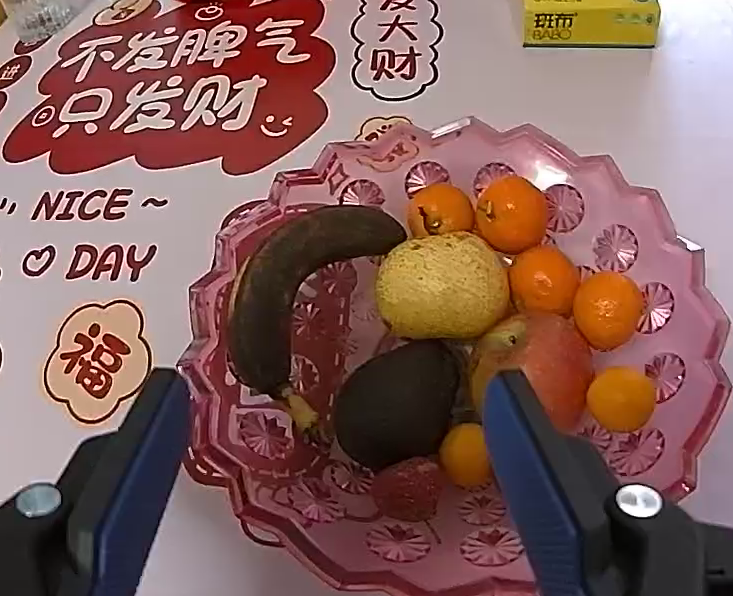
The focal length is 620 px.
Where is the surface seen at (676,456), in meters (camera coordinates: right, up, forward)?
(0.142, -0.076, 0.250)

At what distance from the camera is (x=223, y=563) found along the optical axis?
30.2 centimetres

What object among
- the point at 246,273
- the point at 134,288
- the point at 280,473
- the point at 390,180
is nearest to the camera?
the point at 280,473

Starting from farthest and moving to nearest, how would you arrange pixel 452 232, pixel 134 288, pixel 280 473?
pixel 134 288 > pixel 452 232 > pixel 280 473

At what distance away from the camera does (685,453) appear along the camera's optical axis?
24.6 cm

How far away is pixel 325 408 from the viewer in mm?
340

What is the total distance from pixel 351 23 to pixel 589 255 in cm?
35.3

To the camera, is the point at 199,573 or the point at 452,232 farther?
the point at 452,232

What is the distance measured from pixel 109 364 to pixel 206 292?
0.11 m

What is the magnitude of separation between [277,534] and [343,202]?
20.1 cm

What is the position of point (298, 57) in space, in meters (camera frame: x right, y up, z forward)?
(-0.062, 0.222, 0.532)

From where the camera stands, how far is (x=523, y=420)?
0.333 ft

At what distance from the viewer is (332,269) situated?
36.3 centimetres

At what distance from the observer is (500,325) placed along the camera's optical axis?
1.041 feet

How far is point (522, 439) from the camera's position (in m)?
0.10

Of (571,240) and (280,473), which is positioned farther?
(571,240)

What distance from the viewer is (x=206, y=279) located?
318mm

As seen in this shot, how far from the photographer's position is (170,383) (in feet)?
0.35

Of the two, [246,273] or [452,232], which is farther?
[452,232]

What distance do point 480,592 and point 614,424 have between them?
105 millimetres

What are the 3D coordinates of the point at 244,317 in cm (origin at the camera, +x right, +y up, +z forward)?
(-6.1, -1.0, 30.2)

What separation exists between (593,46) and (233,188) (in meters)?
0.35

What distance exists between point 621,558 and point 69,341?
0.39 meters
